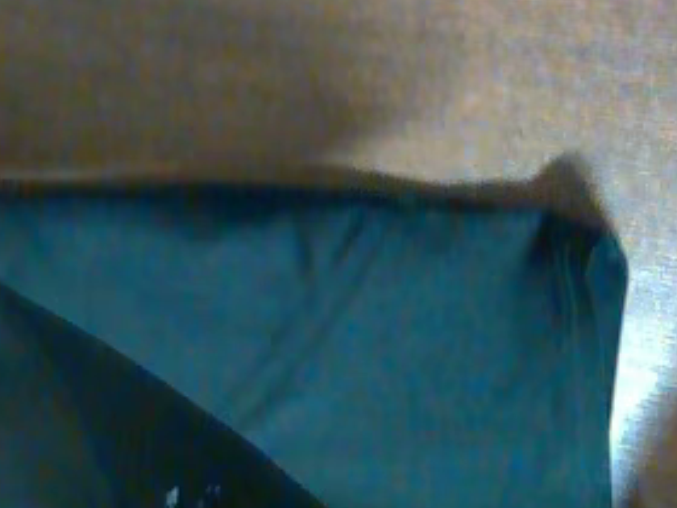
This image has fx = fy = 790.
From the viewpoint of this shot, is point (407, 364) under 10 cm away? Write 1 for yes and 0 for no. 0
Quick one: depth of point (484, 424)? From where the picture was taken, point (484, 424) is about 26.1 cm away.
Could you estimate how far point (516, 6) is from the camera? The range from the camera to point (516, 6) is 23.5 cm.
Depth to point (211, 252), please. Point (211, 252) has a depth from the camera of 26.1 cm.
what's the real distance point (291, 22) to point (407, 364) The 3D distance between point (291, 22) and point (407, 364) comes to 11.4 cm.
Distance of point (516, 6) relative to point (49, 44)? Taking depth into account, point (49, 44) and point (516, 6) are 14.8 cm apart.
Report the depth value at point (291, 22). Point (291, 22) has a depth from the camera of 24.3 cm.
quick q: point (49, 44) under 14 cm from the cam? Write 1 for yes and 0 for no. 0
